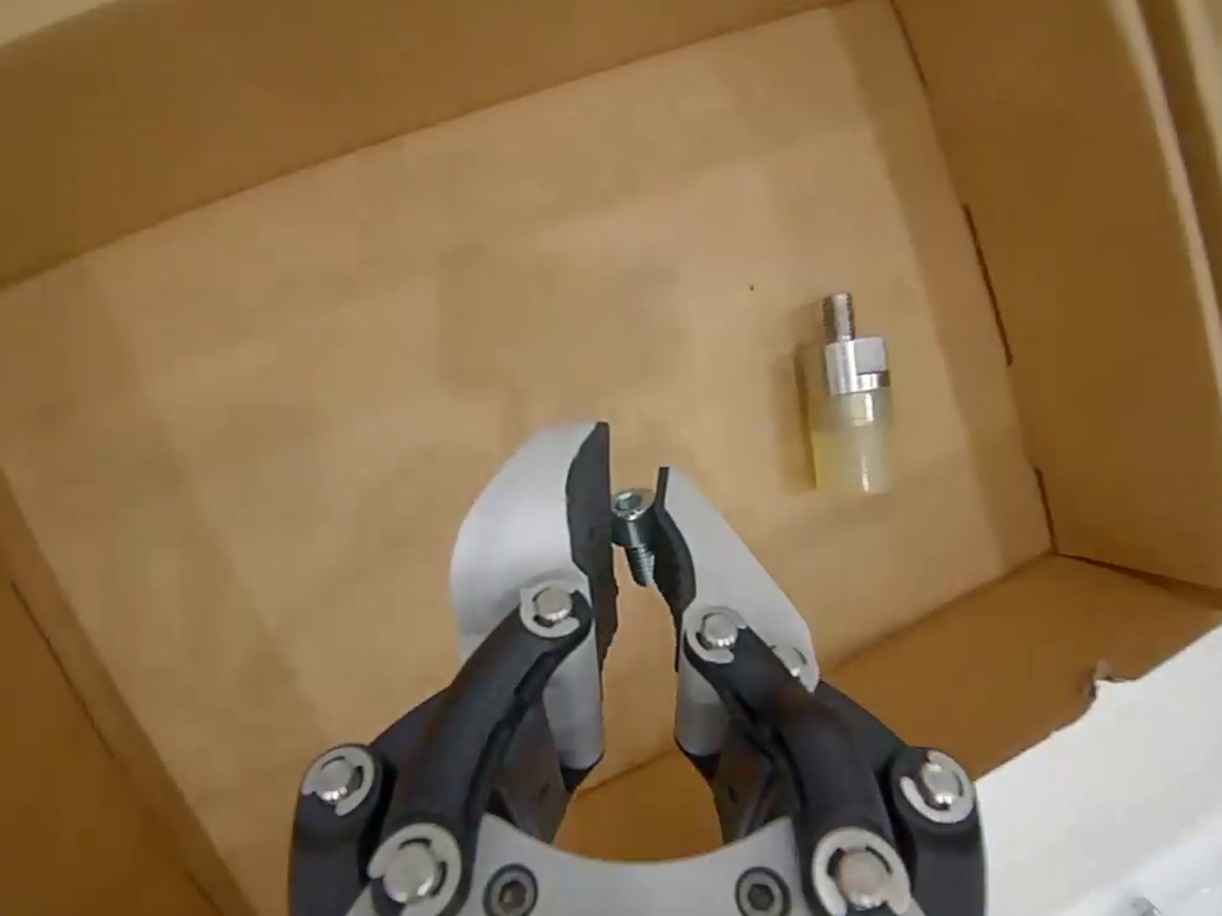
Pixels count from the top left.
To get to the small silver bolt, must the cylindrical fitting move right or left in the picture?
left

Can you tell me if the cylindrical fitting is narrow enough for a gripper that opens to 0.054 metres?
yes

